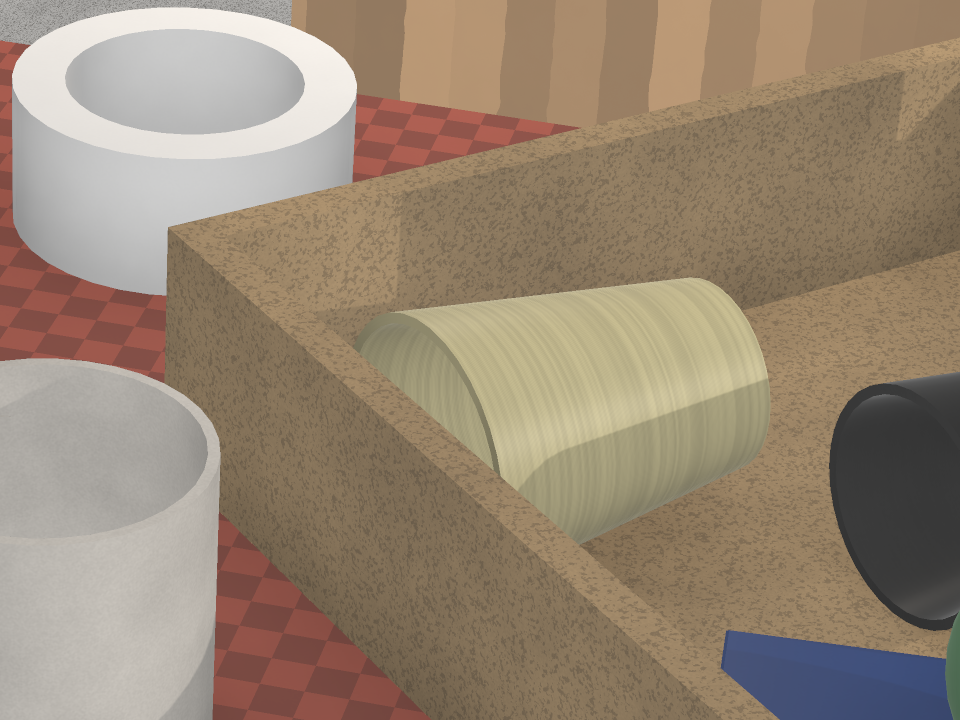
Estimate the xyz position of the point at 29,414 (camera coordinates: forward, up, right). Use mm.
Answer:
(900, -14, -113)

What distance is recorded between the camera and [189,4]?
11.217 ft

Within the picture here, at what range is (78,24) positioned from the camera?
3.838 feet

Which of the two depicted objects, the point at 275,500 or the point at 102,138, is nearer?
the point at 275,500

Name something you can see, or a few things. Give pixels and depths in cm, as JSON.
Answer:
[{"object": "cup", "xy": [588, 392], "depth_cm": 94.9}]

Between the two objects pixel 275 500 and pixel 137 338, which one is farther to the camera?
pixel 137 338

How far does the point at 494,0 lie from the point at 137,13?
1.316 metres

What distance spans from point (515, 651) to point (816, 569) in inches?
5.60

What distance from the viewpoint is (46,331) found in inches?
43.02

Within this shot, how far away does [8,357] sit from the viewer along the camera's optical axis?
1.078 meters

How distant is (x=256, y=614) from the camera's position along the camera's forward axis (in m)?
0.969

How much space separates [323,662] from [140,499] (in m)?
0.078

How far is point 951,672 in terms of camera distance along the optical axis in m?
0.842

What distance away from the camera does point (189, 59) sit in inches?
46.35

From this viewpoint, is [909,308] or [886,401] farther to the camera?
[909,308]

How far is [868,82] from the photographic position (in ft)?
3.636

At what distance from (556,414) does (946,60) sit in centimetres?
24.6

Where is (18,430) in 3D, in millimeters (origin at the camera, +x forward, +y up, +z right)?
(901, -18, -116)
